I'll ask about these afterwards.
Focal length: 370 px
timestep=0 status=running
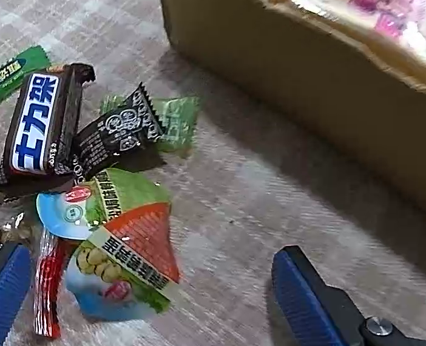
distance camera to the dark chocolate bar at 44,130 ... 143 mm
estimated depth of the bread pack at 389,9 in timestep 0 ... 142 mm
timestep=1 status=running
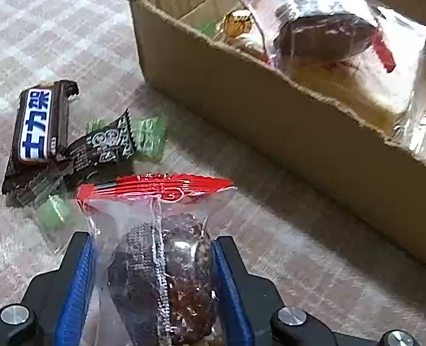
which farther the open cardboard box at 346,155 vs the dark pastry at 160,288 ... The open cardboard box
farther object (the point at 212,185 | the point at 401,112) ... The point at 401,112
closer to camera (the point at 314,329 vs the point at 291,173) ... The point at 314,329
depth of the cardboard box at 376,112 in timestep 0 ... 115 mm
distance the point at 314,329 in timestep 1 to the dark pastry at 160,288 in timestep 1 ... 40 mm
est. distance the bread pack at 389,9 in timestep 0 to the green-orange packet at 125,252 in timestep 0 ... 148 mm
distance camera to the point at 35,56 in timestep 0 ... 188 mm
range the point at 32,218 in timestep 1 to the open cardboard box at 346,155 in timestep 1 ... 149 mm
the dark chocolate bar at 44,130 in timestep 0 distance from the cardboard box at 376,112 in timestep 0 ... 128 mm
